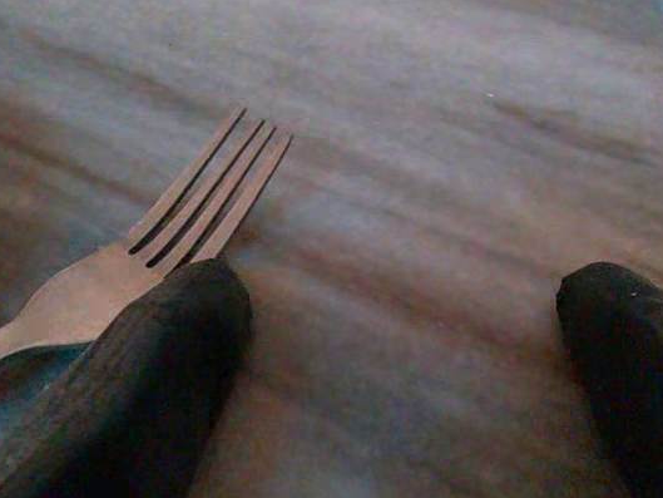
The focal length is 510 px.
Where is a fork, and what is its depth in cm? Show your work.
Location: (187, 227)
Endpoints: (41, 346), (284, 131)
Size in the image = sqrt((284 - 41)**2 + (346 - 131)**2) = 324 px
Real size ~ 7.4 cm
Distance from the camera = focal length * real size / size in the image = 510 * 7.4 / 324 = 11.6 cm
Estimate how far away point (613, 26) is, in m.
0.173
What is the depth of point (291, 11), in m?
0.176
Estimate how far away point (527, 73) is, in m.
0.154
